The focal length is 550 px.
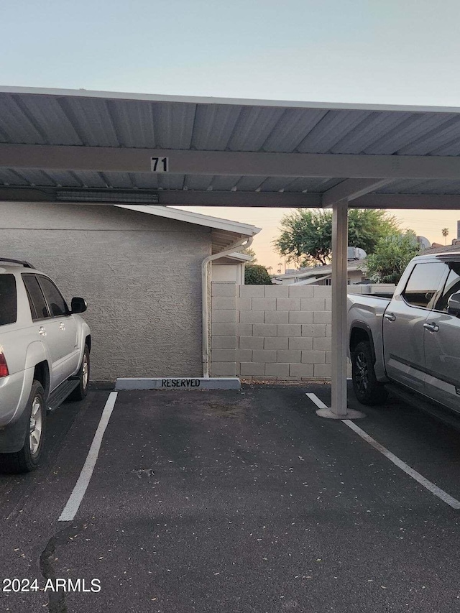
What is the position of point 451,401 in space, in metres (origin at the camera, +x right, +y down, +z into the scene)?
(2.30, 0.99, 5.71)

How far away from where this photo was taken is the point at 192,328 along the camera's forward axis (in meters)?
10.5

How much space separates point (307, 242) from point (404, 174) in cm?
3758

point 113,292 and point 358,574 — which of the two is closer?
point 358,574

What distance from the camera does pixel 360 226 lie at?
40.0 m

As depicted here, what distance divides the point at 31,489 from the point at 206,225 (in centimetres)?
613

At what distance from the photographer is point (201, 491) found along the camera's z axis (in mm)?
5012

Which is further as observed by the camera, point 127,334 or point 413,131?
point 127,334

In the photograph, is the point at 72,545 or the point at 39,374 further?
the point at 39,374

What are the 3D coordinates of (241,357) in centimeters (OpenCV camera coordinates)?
(21, 98, 1054)

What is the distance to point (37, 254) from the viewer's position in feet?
33.8

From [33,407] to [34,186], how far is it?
3.52 meters

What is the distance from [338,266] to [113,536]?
15.6 ft

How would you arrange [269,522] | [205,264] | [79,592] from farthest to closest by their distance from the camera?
[205,264] → [269,522] → [79,592]

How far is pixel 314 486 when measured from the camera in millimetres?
5137

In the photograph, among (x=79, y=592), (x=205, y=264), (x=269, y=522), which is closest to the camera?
(x=79, y=592)

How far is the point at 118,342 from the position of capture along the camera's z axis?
1044 cm

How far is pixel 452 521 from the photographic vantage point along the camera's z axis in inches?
176

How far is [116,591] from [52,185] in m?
5.63

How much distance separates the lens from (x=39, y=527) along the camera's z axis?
4281mm

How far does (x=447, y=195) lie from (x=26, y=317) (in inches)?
239

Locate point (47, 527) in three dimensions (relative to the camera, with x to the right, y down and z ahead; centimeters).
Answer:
(-142, 172, 428)

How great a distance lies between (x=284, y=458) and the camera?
5.95 meters
